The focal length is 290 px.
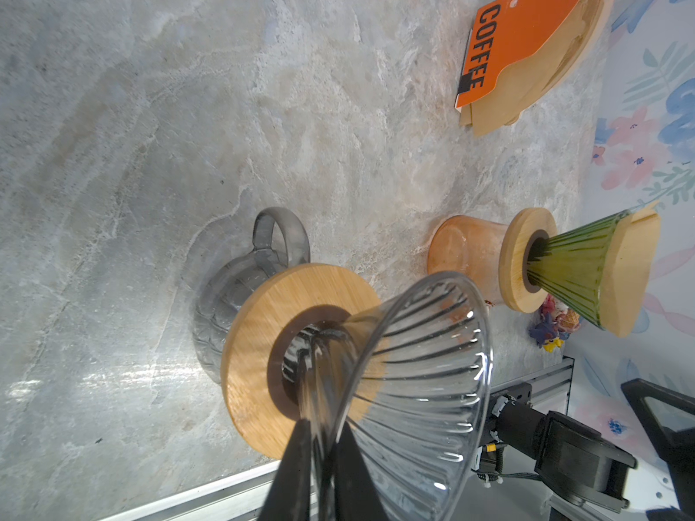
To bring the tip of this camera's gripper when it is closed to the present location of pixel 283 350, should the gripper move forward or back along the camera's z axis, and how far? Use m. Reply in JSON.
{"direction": "forward", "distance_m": 0.050}

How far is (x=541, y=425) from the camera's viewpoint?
42.0 centimetres

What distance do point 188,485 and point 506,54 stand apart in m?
0.49

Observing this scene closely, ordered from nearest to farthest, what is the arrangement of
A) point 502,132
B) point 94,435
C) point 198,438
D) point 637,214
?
point 94,435, point 198,438, point 637,214, point 502,132

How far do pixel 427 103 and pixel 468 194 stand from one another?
125 mm

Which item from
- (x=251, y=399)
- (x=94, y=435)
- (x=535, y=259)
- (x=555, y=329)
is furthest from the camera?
(x=555, y=329)

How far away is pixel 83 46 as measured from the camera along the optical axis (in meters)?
0.17

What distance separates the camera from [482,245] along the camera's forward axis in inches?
12.26

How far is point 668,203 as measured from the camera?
0.59 m

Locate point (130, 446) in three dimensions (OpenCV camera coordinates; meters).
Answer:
(-0.158, 0.126, 0.197)

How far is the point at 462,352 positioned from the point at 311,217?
0.17m

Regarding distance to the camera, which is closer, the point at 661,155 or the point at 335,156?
the point at 335,156

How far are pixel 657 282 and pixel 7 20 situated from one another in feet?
2.94

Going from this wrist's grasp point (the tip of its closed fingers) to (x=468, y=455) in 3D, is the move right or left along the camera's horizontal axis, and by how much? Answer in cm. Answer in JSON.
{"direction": "right", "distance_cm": 6.3}

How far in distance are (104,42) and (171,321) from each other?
0.570ft

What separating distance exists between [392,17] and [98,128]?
28.2 centimetres

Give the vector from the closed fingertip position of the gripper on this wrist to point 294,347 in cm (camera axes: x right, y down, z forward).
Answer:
(-2.1, -0.8, 6.5)

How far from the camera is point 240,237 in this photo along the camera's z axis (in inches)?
9.11

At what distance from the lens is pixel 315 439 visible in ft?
0.27

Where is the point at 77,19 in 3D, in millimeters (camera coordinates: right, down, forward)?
(-161, -134, 164)

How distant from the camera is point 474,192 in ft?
1.35

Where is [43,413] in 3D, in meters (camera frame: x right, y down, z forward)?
(-0.192, 0.091, 0.167)

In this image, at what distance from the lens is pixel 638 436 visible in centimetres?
60.2

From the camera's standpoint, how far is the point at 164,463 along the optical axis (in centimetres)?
21.1

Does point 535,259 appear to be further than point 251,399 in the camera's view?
Yes

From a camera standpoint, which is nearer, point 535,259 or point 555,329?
point 535,259

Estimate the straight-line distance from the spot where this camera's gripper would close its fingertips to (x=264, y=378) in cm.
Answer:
5.5
